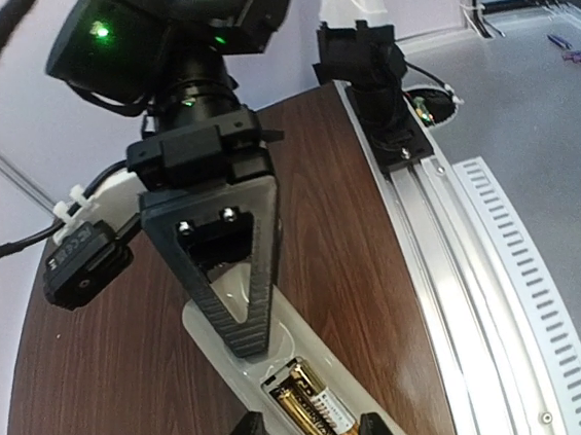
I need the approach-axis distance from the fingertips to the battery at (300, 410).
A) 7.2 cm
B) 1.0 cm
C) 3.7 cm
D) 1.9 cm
C
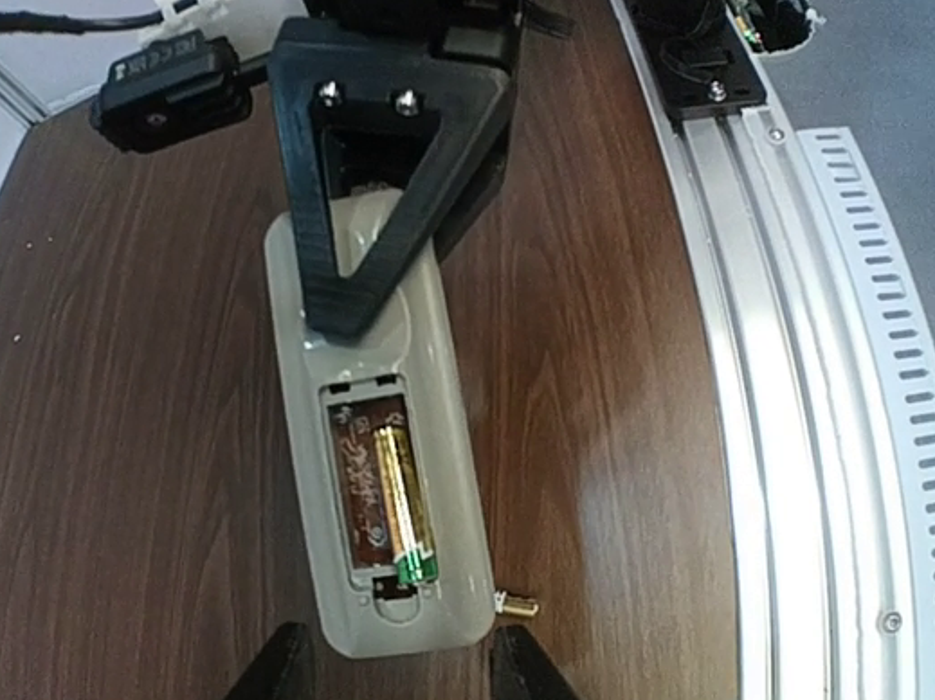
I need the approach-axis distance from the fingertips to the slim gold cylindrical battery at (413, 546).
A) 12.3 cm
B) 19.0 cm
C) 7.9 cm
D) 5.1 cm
D
